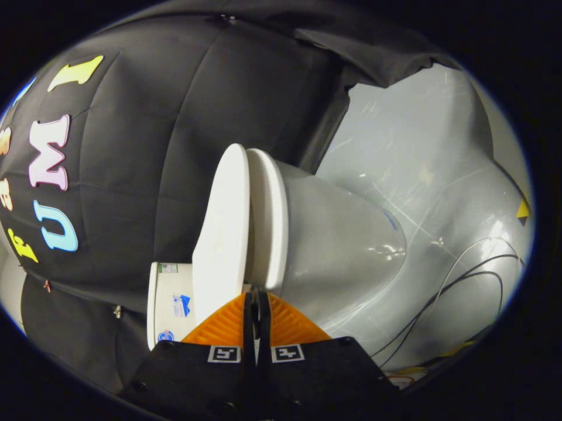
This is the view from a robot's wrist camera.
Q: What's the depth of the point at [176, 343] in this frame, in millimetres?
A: Its depth is about 59 mm.
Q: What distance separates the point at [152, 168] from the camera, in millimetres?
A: 555 mm, roughly.
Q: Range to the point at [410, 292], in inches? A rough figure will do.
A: The depth is 12 in.
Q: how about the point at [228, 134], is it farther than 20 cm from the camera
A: yes
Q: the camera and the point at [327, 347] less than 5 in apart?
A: yes
